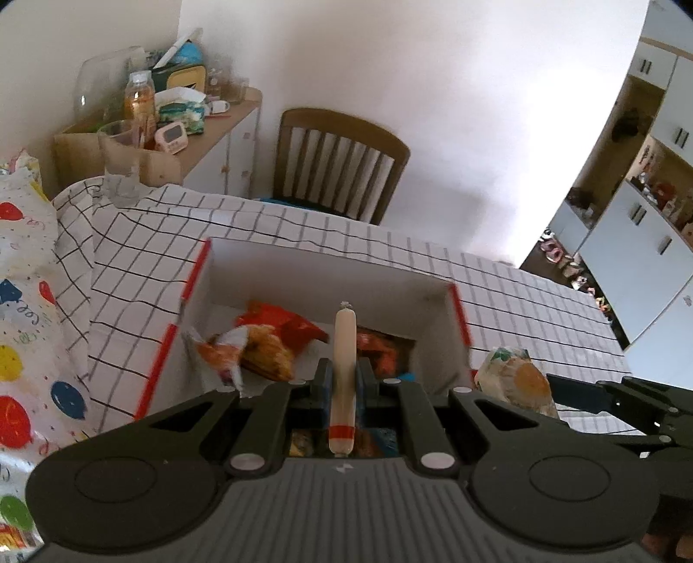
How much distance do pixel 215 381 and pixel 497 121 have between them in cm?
113.1

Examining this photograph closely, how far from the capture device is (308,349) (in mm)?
352

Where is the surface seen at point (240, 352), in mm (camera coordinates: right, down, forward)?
(-89, 55, 267)

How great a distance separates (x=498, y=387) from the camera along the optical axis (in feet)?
0.556

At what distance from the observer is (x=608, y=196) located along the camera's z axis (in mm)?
2031

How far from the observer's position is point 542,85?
78.7 centimetres

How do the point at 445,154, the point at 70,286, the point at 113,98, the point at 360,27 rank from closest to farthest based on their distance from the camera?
the point at 70,286 → the point at 113,98 → the point at 360,27 → the point at 445,154

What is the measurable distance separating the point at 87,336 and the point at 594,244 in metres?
2.843

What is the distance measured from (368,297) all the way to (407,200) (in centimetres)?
91.4

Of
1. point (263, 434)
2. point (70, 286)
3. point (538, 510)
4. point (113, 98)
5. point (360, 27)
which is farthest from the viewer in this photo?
point (360, 27)

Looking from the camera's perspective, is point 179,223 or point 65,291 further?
point 179,223

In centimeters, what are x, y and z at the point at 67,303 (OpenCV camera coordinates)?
(-34.7, 1.8, 29.8)

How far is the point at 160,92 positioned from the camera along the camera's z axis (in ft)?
1.808

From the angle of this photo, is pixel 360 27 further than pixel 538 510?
Yes

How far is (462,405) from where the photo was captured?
81mm

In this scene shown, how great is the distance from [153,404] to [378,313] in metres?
0.259

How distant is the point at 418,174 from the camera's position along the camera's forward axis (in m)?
1.097

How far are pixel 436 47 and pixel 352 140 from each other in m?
0.427

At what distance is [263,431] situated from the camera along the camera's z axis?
0.069 meters

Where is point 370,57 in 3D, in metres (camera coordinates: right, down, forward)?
(0.083, -0.712, 0.812)

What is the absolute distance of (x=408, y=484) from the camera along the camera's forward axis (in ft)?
0.167

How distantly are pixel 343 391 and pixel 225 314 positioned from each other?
26.4 centimetres

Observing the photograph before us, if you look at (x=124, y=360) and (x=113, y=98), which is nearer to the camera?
(x=124, y=360)
